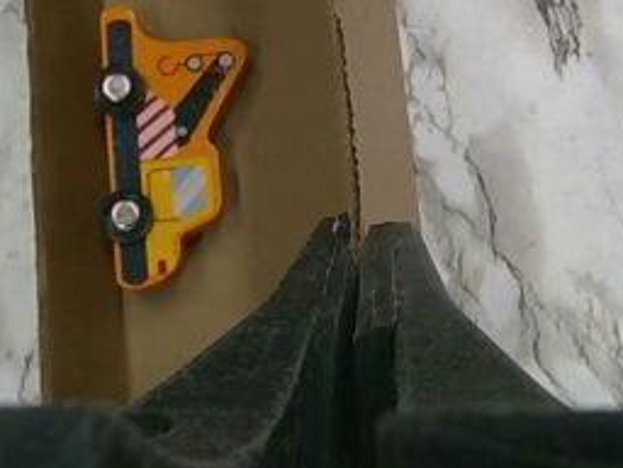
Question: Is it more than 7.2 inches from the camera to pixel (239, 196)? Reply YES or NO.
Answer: YES

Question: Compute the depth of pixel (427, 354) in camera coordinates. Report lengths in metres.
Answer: 0.092

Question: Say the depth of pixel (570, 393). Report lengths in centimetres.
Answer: 32.8

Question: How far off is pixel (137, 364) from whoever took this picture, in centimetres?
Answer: 31.4

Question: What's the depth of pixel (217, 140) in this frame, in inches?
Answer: 12.5

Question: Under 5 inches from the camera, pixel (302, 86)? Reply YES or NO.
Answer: NO

